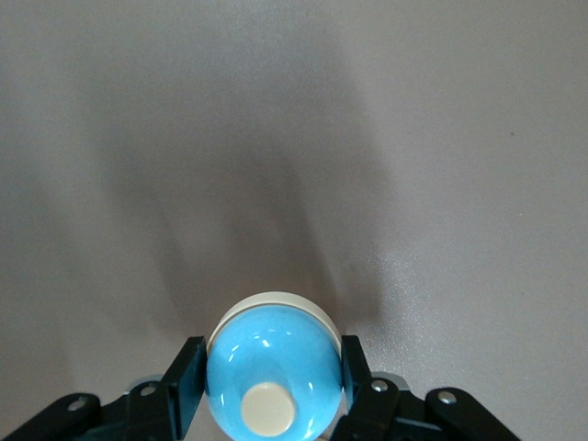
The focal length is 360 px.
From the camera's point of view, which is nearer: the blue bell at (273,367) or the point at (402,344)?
The blue bell at (273,367)
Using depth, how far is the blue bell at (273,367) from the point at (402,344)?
0.068 meters
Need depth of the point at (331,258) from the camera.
0.165 meters
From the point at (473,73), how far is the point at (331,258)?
0.105 meters
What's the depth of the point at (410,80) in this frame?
0.160 meters
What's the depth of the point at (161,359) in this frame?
0.170 meters
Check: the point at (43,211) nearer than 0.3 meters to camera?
Yes
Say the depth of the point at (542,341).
0.162 meters
